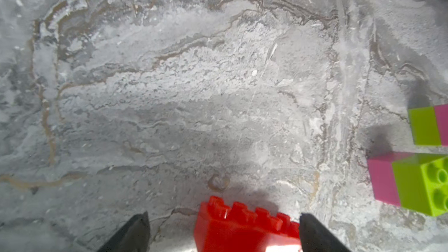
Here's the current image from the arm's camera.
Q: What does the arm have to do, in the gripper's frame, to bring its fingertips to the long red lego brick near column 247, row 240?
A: Right by 0.012 metres, down by 0.013 metres, forward by 0.001 metres.
